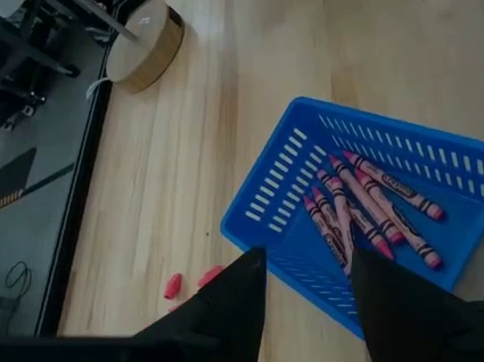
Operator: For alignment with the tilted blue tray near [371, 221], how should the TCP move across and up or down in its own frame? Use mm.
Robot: Right: 52 millimeters; down: 45 millimeters.
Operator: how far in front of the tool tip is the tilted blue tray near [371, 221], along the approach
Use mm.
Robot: Approximately 138 millimeters.
